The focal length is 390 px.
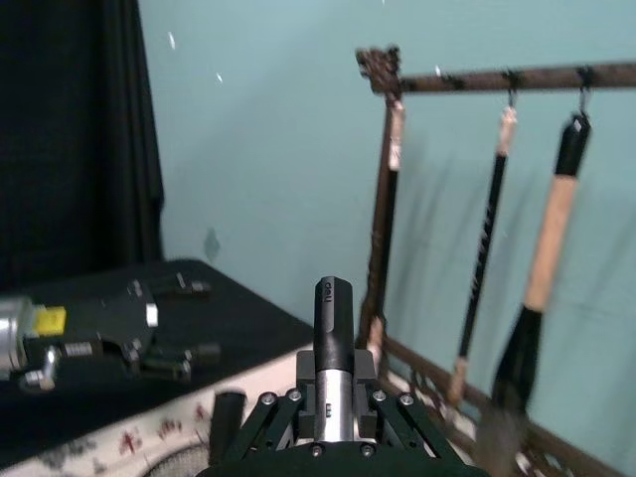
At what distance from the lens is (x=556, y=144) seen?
1.094ft

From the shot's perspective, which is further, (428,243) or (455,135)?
(428,243)

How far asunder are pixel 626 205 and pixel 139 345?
40.2cm

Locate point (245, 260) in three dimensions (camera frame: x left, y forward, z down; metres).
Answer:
(0.125, 0.702, 0.040)

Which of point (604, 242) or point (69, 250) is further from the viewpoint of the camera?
point (69, 250)

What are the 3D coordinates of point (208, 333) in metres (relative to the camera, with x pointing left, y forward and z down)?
(0.152, 0.553, 0.134)

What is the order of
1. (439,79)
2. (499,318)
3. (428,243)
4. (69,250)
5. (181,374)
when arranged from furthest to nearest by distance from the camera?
1. (69,250)
2. (428,243)
3. (499,318)
4. (181,374)
5. (439,79)

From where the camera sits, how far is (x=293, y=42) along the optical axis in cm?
53.8

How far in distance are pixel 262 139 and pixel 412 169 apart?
0.899ft

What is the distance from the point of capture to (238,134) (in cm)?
65.9

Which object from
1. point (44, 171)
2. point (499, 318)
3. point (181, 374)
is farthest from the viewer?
point (44, 171)

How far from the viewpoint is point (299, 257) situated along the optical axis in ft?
1.957

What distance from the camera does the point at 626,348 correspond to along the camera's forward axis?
317 mm

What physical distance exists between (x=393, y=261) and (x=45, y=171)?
73.8 cm

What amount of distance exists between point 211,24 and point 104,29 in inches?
11.77

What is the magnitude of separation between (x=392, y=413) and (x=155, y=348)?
0.807ft

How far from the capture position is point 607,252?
0.318m

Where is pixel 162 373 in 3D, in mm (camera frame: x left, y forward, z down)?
(124, 315, 109)

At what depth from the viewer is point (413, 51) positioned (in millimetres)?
414

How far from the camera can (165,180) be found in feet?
2.901

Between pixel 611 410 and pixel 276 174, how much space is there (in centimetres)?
48.4

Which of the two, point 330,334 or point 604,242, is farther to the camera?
point 604,242

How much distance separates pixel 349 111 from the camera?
1.610 feet
